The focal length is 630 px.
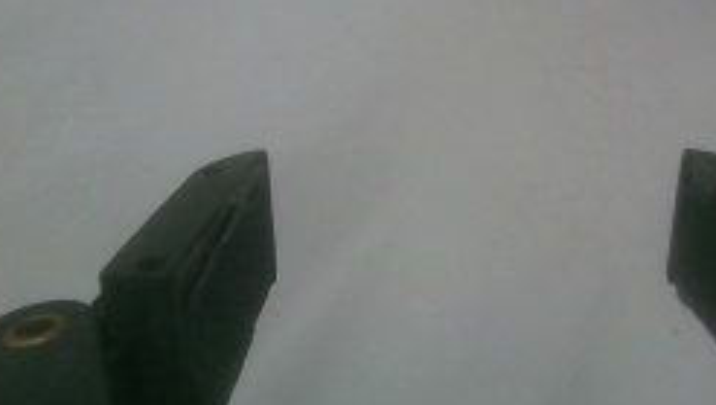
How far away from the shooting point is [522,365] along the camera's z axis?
18.4 cm

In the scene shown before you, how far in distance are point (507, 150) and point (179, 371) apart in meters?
0.165

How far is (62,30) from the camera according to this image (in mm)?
197

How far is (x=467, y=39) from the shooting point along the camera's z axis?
23.4 cm

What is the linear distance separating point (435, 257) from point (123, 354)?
0.130m

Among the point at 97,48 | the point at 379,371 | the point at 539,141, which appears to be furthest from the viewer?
the point at 539,141

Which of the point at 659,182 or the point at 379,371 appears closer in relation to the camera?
the point at 379,371

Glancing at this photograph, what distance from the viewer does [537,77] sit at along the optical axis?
234 mm

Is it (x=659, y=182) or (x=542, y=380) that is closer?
(x=542, y=380)

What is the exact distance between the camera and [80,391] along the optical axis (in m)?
0.062

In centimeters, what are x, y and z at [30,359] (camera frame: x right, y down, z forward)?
(-3.2, 1.5, 6.6)

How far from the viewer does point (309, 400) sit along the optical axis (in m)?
0.167

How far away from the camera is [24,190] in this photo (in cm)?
17.4

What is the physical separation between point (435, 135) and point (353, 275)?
0.058 metres

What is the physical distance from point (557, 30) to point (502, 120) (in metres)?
0.057

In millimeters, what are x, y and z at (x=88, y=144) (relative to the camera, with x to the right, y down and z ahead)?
(-75, -17, 183)

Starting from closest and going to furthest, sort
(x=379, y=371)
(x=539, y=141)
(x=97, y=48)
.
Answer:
(x=379, y=371)
(x=97, y=48)
(x=539, y=141)

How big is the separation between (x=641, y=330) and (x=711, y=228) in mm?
125

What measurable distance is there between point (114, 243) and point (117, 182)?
18mm

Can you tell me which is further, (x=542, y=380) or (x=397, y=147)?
(x=397, y=147)

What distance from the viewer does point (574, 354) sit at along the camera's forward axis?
7.44 inches

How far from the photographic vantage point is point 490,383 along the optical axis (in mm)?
179

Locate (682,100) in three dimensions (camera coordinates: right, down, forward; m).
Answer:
(0.134, -0.042, 0.248)
